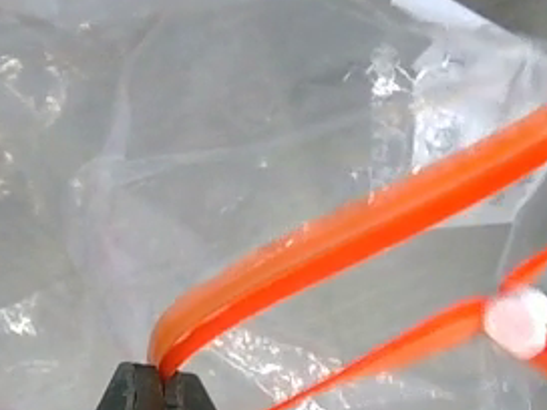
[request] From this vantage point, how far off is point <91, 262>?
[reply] 13.9 inches
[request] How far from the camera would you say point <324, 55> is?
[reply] 15.9 inches
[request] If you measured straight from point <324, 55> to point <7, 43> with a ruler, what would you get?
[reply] 6.0 inches
